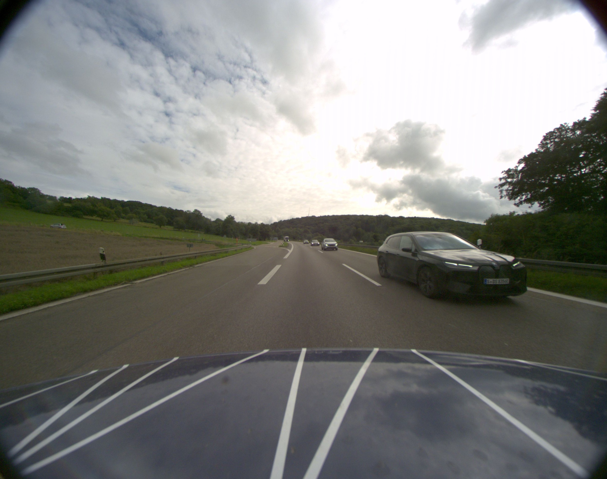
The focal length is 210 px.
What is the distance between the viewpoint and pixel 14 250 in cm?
2272

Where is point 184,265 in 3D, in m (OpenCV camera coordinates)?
(-7.26, 1.45, 12.92)

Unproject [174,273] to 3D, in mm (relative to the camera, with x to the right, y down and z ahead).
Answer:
(-6844, 1664, 11215)

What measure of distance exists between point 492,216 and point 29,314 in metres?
65.3

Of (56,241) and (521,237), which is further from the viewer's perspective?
(521,237)

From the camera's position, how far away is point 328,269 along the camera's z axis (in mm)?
11554

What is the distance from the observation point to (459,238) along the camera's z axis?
5479 cm

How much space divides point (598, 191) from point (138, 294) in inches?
3110

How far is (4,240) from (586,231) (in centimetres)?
7920

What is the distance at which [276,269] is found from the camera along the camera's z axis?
1243cm

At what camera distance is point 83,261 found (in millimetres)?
18932

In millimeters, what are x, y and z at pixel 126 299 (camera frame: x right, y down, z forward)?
(-5248, 1705, 6279)

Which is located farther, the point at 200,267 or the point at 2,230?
the point at 2,230

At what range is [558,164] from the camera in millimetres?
39547

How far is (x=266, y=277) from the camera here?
9.74m

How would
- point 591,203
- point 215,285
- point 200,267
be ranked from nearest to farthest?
point 215,285, point 200,267, point 591,203

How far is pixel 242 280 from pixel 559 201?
209ft

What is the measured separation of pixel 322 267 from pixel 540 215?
160 ft

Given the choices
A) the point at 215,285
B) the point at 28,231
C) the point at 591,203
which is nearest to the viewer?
the point at 215,285

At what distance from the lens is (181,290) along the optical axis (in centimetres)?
749

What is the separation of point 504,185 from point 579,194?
39.9 ft

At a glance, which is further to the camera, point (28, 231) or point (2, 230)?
point (28, 231)

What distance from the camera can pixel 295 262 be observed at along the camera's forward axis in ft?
50.6
